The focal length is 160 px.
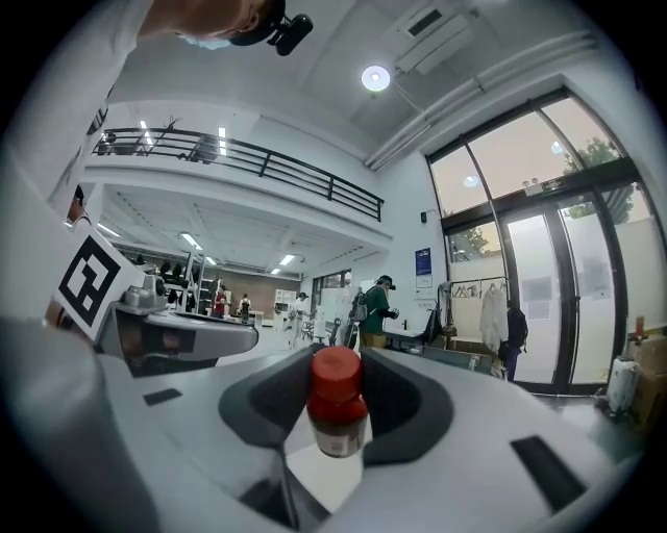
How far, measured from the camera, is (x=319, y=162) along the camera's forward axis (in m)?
3.10

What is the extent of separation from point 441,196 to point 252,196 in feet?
11.14

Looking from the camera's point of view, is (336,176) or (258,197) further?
(336,176)

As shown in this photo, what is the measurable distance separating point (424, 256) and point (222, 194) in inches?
131.61

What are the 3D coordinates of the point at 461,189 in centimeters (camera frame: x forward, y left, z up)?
(227.0, -230.2, 146.9)

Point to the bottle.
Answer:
[337, 407]

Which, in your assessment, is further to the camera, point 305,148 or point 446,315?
point 305,148

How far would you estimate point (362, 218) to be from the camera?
2.92 metres

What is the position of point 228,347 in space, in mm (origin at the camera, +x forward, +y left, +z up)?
(129, 107, -77)

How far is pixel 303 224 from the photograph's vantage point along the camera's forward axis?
2.49 m

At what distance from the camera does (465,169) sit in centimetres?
219.0

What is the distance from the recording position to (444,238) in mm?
2502

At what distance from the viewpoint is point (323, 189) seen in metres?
2.93

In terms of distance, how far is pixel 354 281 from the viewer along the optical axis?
420.8cm

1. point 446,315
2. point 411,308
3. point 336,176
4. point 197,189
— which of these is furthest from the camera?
point 336,176

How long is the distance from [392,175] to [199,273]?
4.68 meters

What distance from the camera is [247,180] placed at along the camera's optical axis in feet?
6.31

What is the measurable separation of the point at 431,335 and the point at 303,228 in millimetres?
2654
